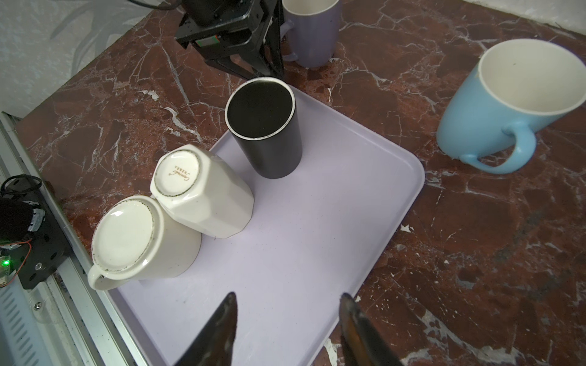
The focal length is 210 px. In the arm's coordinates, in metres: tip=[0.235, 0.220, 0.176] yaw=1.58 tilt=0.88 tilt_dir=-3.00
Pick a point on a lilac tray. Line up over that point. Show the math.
Lilac tray: pixel (328, 214)
Going straight down, the gripper lands at: (309, 288)
Gap right in the picture ~ 0.029 m
Gap up in the picture ~ 0.083 m
Picture right, in the arm's axes = (cos(yaw), sin(yaw)) = (cos(1.58), sin(1.58)) = (-0.009, 1.000)
Picture up, in the arm's axes = (-sin(yaw), cos(yaw)) = (-1.000, -0.009)
Move = gap right * picture right + gap up * picture up = 0.029 * (-0.009, 1.000) + 0.083 * (-1.000, -0.009) = (-0.083, 0.028) m
Target = tip + move = (0.235, 0.220) + (-0.083, 0.028) = (0.152, 0.248) m
Distance to move = sqrt((-0.083)**2 + 0.028**2) = 0.088 m
Lined up to begin with (within 0.02 m)? 0.088 >= 0.02, so no
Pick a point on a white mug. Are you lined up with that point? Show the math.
White mug: pixel (143, 247)
Going straight down, the gripper lands at: (309, 288)
Gap right in the picture ~ -0.159 m
Gap up in the picture ~ 0.036 m
Picture right, in the arm's axes = (cos(yaw), sin(yaw)) = (cos(1.58), sin(1.58)) = (-0.009, 1.000)
Picture up, in the arm's axes = (-sin(yaw), cos(yaw)) = (-1.000, -0.009)
Move = gap right * picture right + gap up * picture up = -0.159 * (-0.009, 1.000) + 0.036 * (-1.000, -0.009) = (-0.035, -0.159) m
Target = tip + move = (0.235, 0.220) + (-0.035, -0.159) = (0.200, 0.061) m
Distance to move = sqrt((-0.035)**2 + (-0.159)**2) = 0.163 m
Lined up (within 0.02 m)? 0.163 >= 0.02, so no
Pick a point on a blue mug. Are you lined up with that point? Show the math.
Blue mug: pixel (523, 85)
Going straight down, the gripper lands at: (309, 288)
Gap right in the picture ~ 0.238 m
Gap up in the picture ~ 0.185 m
Picture right, in the arm's axes = (cos(yaw), sin(yaw)) = (cos(1.58), sin(1.58)) = (-0.009, 1.000)
Picture up, in the arm's axes = (-sin(yaw), cos(yaw)) = (-1.000, -0.009)
Move = gap right * picture right + gap up * picture up = 0.238 * (-0.009, 1.000) + 0.185 * (-1.000, -0.009) = (-0.187, 0.236) m
Target = tip + move = (0.235, 0.220) + (-0.187, 0.236) = (0.048, 0.456) m
Distance to move = sqrt((-0.187)**2 + 0.236**2) = 0.301 m
Lined up (within 0.02 m)? 0.301 >= 0.02, so no
